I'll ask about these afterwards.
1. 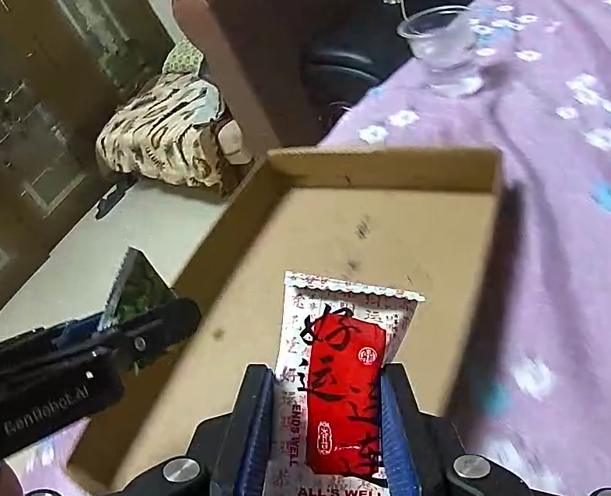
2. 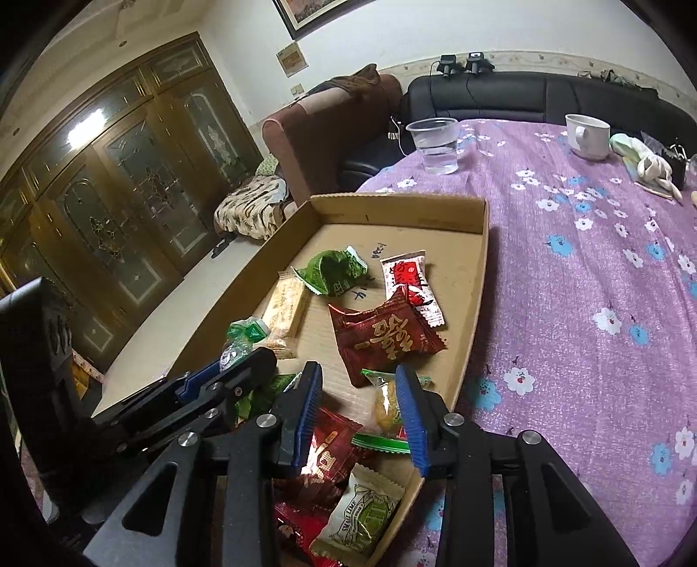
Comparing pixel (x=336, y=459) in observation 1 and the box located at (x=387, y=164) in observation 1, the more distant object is the box located at (x=387, y=164) in observation 1.
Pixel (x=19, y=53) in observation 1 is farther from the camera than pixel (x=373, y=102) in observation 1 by 1.93m.
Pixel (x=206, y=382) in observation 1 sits 0.31m from the camera.
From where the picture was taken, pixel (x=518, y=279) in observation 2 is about 0.18m away.
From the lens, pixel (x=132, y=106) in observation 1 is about 2.60m away.
